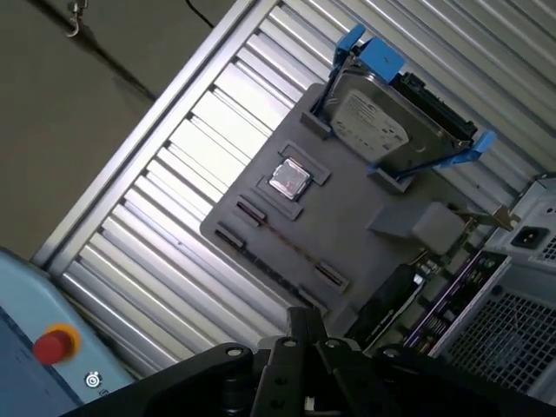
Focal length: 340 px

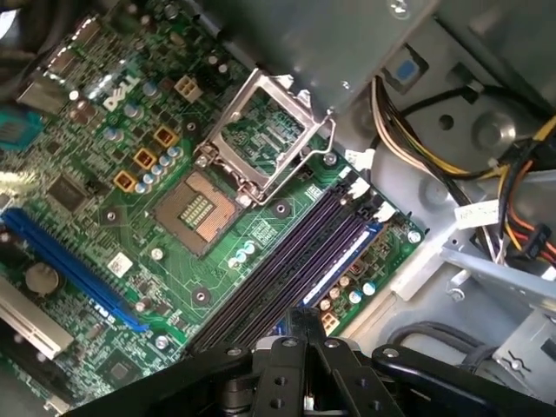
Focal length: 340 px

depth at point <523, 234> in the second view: 0.197 m
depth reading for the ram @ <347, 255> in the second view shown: 0.190 m
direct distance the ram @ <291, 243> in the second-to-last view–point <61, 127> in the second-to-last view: 1.086 m
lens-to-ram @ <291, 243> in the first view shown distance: 0.368 m
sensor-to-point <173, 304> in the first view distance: 0.375 m
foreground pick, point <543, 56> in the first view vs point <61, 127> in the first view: point <543, 56> in the first view
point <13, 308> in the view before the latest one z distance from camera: 0.332 m
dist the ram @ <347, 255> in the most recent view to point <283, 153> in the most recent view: 0.067 m
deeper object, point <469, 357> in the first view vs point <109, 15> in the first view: point <109, 15> in the first view
